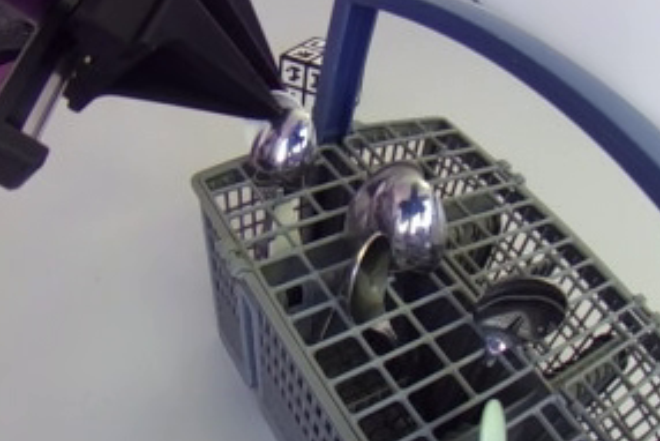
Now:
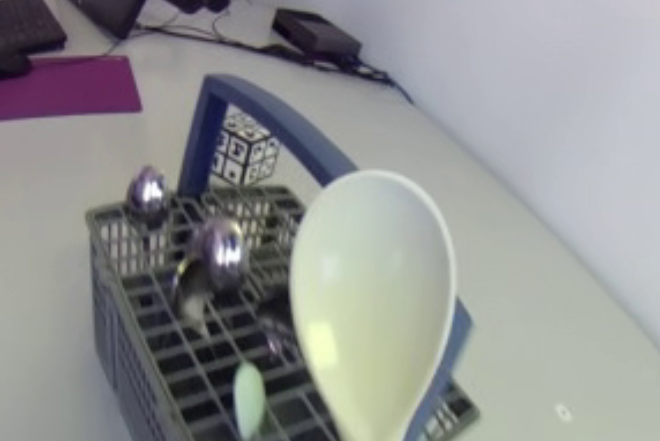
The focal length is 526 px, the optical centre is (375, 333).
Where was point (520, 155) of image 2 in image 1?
[614, 49]
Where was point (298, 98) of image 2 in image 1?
hidden
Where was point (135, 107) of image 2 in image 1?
hidden
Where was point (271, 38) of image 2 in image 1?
out of view
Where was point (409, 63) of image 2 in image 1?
out of view
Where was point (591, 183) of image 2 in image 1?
out of view
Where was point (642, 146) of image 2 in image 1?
out of view
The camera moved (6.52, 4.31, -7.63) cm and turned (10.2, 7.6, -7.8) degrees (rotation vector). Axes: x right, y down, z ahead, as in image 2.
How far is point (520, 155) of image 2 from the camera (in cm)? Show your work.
Match in image 1: (614, 49)
Lens distortion: too large to triangulate
Depth ≈ 80.7 cm
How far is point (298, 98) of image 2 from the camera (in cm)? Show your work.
Match in image 1: hidden, so can't triangulate
Depth ≈ 81.3 cm
